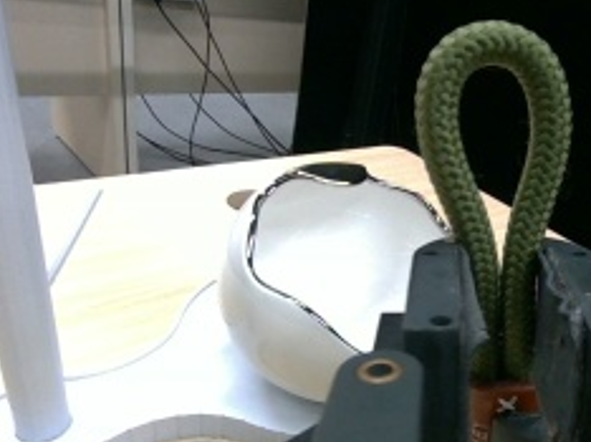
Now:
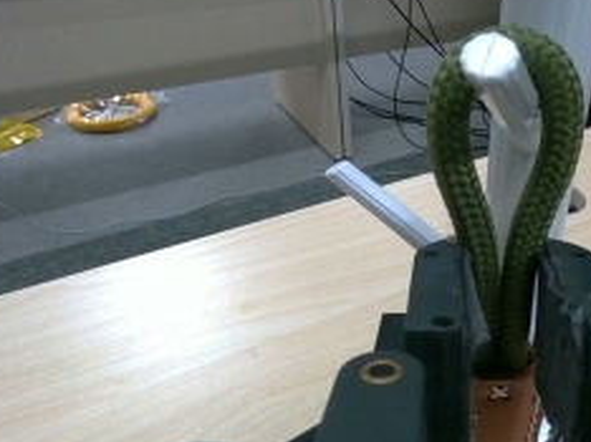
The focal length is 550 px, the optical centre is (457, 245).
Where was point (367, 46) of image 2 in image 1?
[159, 85]
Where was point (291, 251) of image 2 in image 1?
out of view
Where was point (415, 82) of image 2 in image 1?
[218, 127]
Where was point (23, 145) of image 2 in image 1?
out of view
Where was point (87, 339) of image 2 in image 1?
out of view
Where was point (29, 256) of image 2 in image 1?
out of view
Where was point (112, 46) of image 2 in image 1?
out of view
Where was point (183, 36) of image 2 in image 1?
out of view
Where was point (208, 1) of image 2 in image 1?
out of view
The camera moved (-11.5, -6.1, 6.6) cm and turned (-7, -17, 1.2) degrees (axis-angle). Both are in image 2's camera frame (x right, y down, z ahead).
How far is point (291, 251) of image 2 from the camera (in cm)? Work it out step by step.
In image 1: out of view, so can't triangulate
Depth ≈ 37.8 cm
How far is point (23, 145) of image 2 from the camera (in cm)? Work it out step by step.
In image 1: out of view, so can't triangulate
Depth ≈ 174.7 cm
